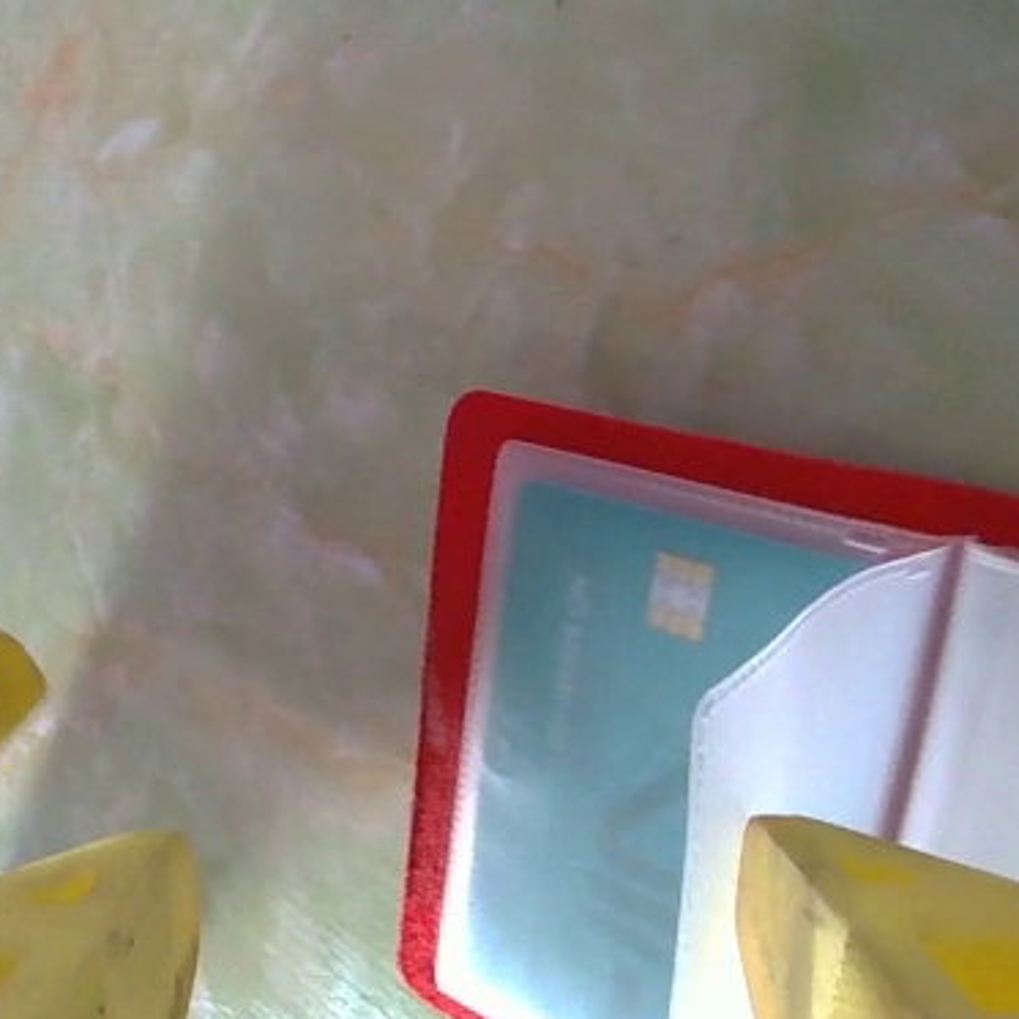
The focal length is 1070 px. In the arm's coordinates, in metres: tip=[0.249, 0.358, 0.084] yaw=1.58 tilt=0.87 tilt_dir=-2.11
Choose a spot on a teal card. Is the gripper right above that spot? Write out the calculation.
Teal card: pixel (637, 607)
Spot straight below the gripper: (805, 730)
Error right in the picture ≈ -0.024 m
Error up in the picture ≈ 0.013 m
Picture right, in the arm's axes = (cos(yaw), sin(yaw)) = (cos(1.58), sin(1.58)) = (-0.009, 1.000)
Picture up, in the arm's axes = (-sin(yaw), cos(yaw)) = (-1.000, -0.009)
Move = error right × picture right + error up × picture up = -0.024 × (-0.009, 1.000) + 0.013 × (-1.000, -0.009) = (-0.013, -0.024) m
Goal = tip + move = (0.249, 0.358) + (-0.013, -0.024) = (0.236, 0.334) m
Distance to move = √((-0.013)² + (-0.024)²) = 0.027 m
Lined up (within 0.02 m)? 0.027 ≥ 0.02, so no
